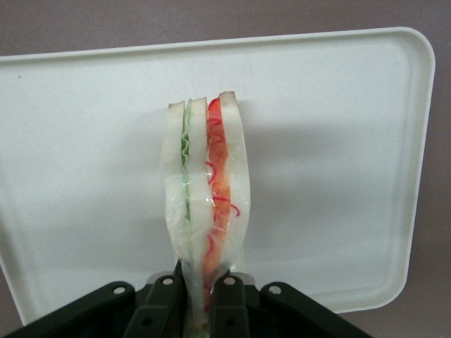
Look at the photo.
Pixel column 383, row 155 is 0 millimeters above the tabletop.
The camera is 232 millimeters above the tabletop.
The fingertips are 89 millimeters off the tabletop.
